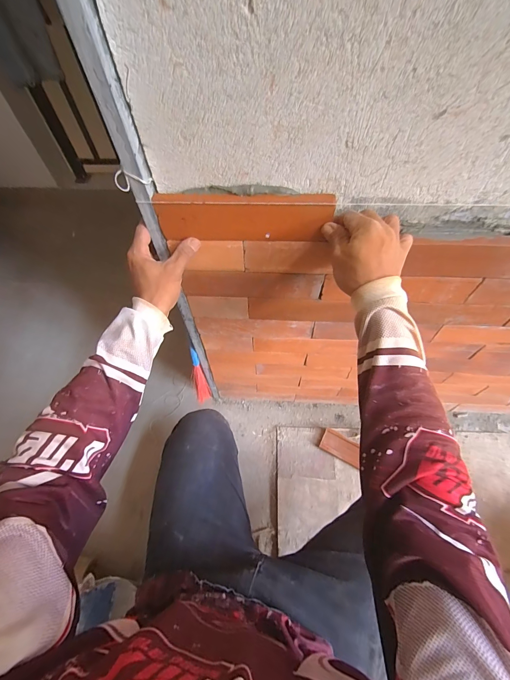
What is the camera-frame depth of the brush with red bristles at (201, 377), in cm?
74.9
